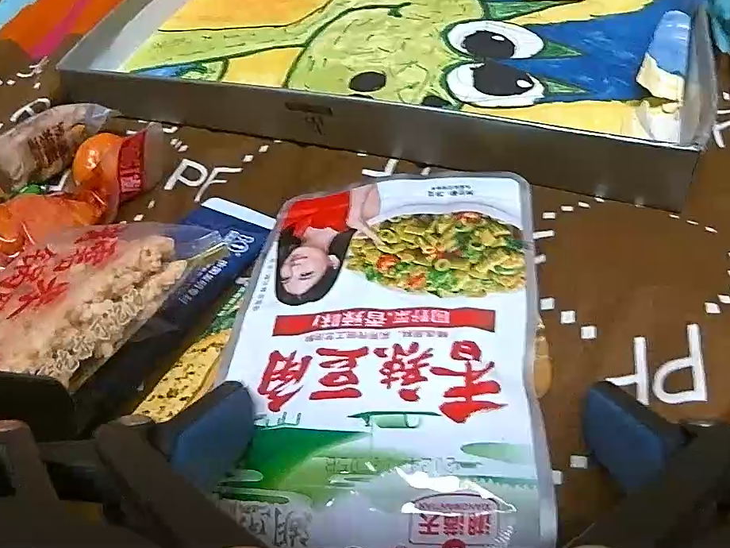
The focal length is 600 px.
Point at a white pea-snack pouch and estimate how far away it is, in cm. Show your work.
Pixel: (383, 339)
Opposite edges: (219, 373), (532, 362)
Apparent size = √((532 - 219)² + (373 - 362)²) = 313 px
Physical size ≈ 9.0 cm
Depth = focal length · physical size / apparent size = 600 · 9.0 / 313 = 17.3 cm
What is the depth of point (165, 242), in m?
0.176
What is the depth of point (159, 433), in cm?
9.7
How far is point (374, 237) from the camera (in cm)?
20.2
